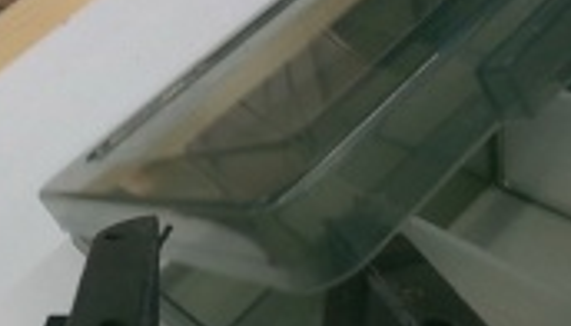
Input: how much further is the spot at pixel x=492, y=241 than the spot at pixel x=330, y=174 from the cam
Give it in cm. Just the number.
Output: 11.2
Input: Please compute the straight-line distance between the spot at pixel x=539, y=254 and the spot at pixel x=287, y=231. Give it in cm. Just the number.
Output: 12.7
Input: What depth would a depth sensor at the camera report for the spot at pixel x=539, y=254? Give it in cm. Just the number.
Output: 19.9
Input: The spot at pixel x=293, y=257 to the spot at pixel x=330, y=174, how far? Give it in cm. Just the number.
Output: 1.1
